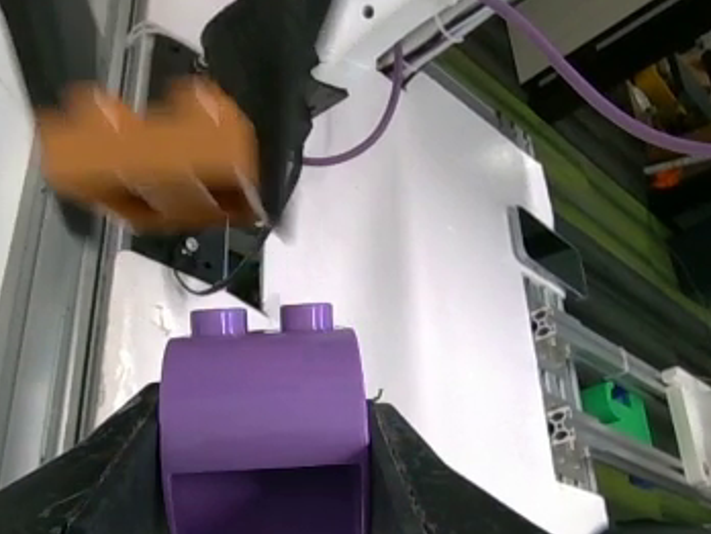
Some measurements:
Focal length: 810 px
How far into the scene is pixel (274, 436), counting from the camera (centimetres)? approximately 11.9 cm
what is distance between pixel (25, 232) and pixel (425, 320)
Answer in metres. approximately 0.384 m
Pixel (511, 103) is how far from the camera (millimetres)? approximately 3536 mm
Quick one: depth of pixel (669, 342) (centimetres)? approximately 377.8 cm
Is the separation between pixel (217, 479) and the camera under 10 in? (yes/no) yes
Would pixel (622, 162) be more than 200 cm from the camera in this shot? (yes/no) yes
